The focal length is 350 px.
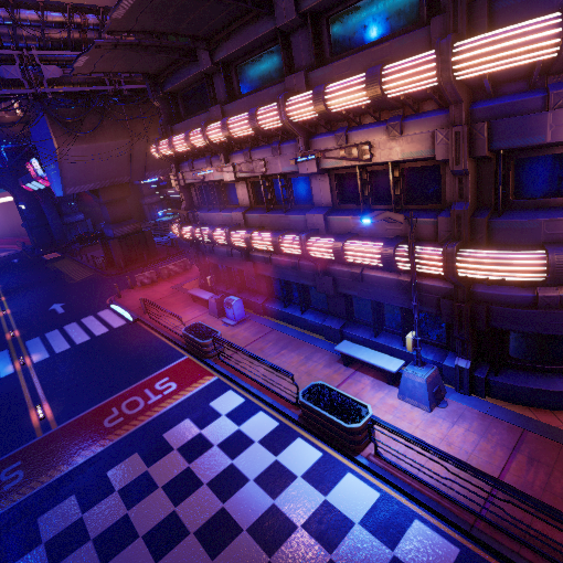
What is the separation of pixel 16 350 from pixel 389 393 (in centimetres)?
2043

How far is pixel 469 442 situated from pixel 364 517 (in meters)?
3.40

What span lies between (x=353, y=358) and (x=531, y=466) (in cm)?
605

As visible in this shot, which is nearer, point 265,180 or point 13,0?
point 265,180

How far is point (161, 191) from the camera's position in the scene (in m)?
61.1

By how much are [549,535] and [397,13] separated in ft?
40.8

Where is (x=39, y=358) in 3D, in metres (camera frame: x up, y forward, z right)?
(-4.00, 18.61, -12.85)

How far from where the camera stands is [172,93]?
17765mm

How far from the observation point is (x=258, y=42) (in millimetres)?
12334

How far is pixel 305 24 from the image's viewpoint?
10.9 meters

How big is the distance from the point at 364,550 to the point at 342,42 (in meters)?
13.3

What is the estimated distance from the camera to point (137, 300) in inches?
933

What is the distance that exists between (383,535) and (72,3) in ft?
97.4

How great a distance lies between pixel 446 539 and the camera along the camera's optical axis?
7.69m

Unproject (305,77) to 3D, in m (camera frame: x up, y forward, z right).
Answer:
(6.60, 11.08, 0.76)

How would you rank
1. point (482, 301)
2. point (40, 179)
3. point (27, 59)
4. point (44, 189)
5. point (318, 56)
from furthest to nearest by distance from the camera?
point (44, 189)
point (40, 179)
point (27, 59)
point (318, 56)
point (482, 301)

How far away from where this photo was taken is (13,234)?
62.9 meters

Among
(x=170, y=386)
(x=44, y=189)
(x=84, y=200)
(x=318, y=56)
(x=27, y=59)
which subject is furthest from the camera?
(x=84, y=200)

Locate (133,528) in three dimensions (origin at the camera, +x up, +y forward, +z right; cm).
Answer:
(-608, 900, -369)

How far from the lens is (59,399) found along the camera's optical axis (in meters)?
14.8

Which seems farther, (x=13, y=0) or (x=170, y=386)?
(x=13, y=0)

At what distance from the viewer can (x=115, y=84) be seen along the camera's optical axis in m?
24.2

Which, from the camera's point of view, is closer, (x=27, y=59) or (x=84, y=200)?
(x=27, y=59)
